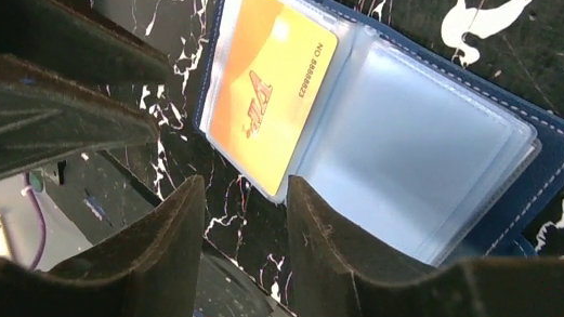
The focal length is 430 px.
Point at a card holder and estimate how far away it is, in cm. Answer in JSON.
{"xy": [430, 157], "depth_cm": 14.7}
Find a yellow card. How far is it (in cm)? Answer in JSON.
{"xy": [282, 52], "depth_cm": 18.2}
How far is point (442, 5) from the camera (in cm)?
14.1
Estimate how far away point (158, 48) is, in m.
0.262
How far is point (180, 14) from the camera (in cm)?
23.8
